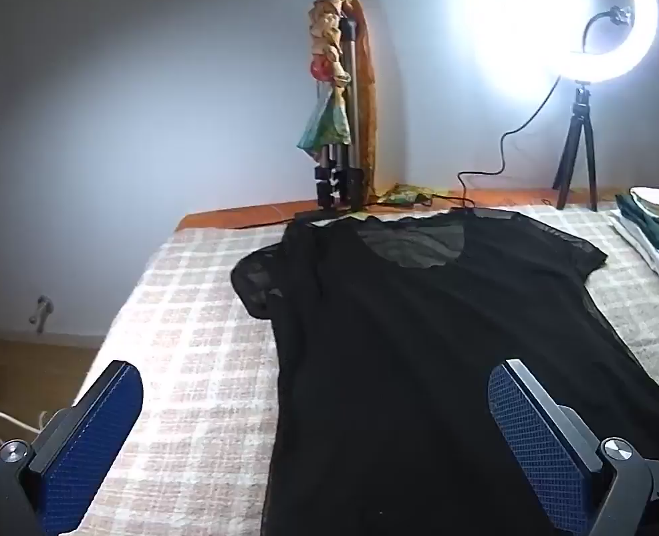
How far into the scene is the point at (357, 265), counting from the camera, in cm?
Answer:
That's 51.0 centimetres.
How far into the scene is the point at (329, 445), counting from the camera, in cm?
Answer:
That's 30.8 centimetres.
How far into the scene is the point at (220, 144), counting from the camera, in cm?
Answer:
That's 66.1 centimetres.
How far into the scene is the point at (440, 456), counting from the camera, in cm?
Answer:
That's 28.8 centimetres.
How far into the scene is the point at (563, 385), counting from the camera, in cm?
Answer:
That's 32.3 centimetres.
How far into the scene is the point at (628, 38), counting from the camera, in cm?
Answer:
That's 44.9 centimetres.
